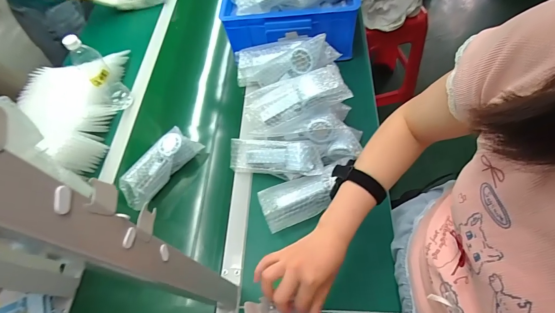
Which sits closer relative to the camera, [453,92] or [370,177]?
[453,92]

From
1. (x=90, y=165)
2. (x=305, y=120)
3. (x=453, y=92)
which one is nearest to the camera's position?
(x=453, y=92)

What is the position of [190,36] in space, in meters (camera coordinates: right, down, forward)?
(-0.356, -0.487, 1.250)

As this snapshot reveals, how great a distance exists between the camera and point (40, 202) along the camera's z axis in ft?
0.594

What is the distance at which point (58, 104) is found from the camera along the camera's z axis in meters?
0.752

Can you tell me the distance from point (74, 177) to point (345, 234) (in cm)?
58.3

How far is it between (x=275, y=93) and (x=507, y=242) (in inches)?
19.14

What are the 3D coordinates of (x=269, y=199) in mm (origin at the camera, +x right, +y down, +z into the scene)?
(-16, 84, 602)

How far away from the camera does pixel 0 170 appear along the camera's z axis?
0.524ft

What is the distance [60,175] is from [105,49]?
0.631 metres

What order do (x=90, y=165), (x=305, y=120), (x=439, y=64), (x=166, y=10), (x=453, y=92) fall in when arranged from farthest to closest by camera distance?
(x=439, y=64), (x=166, y=10), (x=90, y=165), (x=305, y=120), (x=453, y=92)

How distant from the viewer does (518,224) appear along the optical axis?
0.761 feet

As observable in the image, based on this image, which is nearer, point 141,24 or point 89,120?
point 89,120

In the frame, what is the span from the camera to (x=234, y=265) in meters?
0.614

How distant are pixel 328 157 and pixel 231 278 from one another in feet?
1.043

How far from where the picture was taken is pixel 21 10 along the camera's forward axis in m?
1.022

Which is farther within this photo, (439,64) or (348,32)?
(439,64)

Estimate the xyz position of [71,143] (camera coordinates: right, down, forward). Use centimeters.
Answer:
(-46.5, -2.9, 69.1)

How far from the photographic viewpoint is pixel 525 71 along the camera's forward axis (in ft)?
0.730

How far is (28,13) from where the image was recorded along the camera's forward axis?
3.396 ft

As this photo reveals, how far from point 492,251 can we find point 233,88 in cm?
73.6

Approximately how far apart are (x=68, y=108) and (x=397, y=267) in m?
0.805

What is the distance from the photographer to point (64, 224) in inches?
7.75
